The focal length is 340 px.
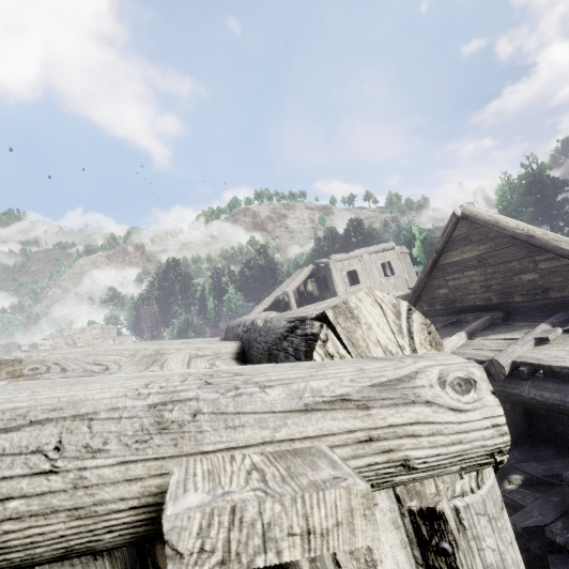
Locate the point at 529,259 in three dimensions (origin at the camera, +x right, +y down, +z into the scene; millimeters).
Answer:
(5830, -586, 8033)

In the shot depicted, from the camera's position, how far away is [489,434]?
3.52 ft

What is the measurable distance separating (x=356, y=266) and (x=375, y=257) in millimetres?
1495

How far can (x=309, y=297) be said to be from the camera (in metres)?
24.2

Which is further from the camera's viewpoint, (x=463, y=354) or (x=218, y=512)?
(x=463, y=354)

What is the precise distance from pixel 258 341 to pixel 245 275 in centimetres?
6388

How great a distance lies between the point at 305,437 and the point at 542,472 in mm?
8622

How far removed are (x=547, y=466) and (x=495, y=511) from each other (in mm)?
8256

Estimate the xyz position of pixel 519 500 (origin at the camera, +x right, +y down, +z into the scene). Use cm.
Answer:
(455, 418, 655)

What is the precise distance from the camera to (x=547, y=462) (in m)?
7.11

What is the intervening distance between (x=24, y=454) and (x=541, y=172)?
37.2 m

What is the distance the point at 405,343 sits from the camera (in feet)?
4.16

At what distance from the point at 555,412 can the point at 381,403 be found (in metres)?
6.65

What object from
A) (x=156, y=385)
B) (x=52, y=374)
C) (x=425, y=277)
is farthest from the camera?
(x=425, y=277)

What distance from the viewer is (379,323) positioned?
1248 mm

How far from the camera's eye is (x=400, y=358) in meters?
1.22

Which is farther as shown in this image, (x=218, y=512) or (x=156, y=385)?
(x=156, y=385)

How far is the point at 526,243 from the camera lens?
8.00m

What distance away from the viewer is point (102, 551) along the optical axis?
84 cm

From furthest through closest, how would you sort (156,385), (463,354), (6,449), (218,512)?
(463,354) > (156,385) > (6,449) > (218,512)

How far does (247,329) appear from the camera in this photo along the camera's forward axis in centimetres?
309

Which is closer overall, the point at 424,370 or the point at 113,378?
the point at 113,378

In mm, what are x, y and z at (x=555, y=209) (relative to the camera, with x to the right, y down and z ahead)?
(23430, -6476, 29197)
